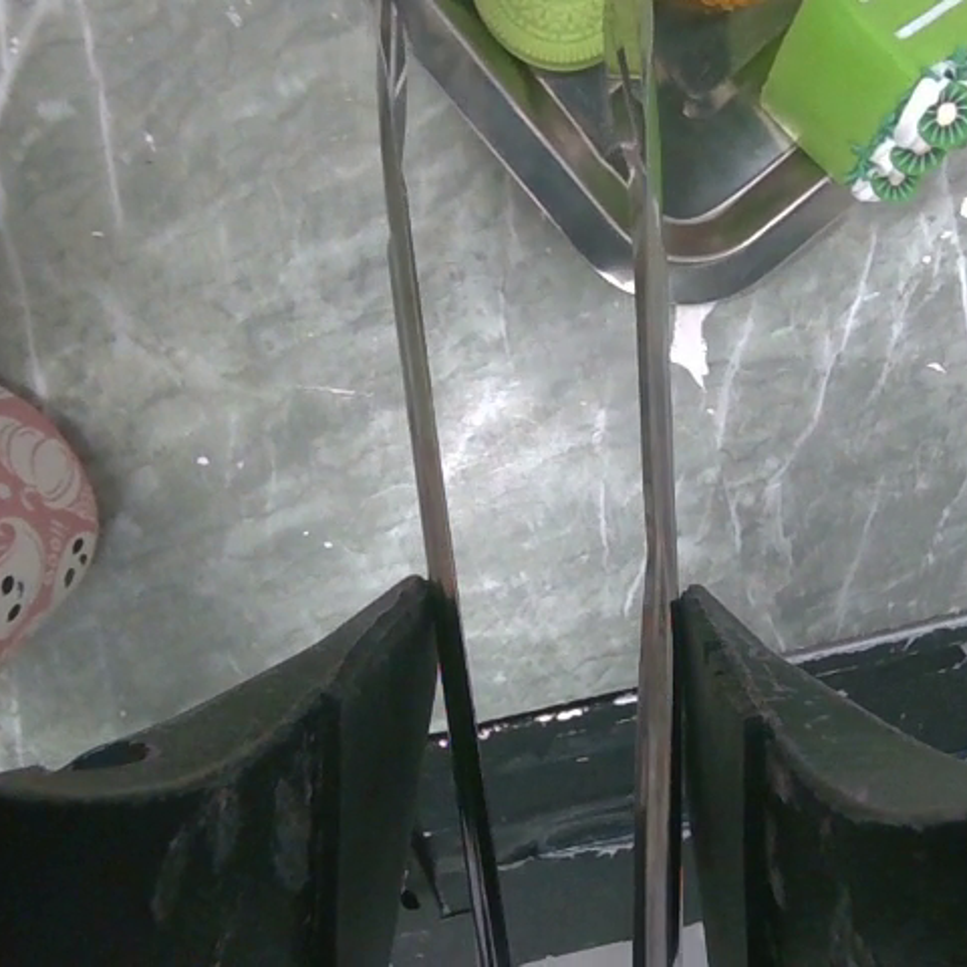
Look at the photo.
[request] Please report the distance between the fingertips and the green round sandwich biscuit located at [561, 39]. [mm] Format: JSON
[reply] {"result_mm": 138}
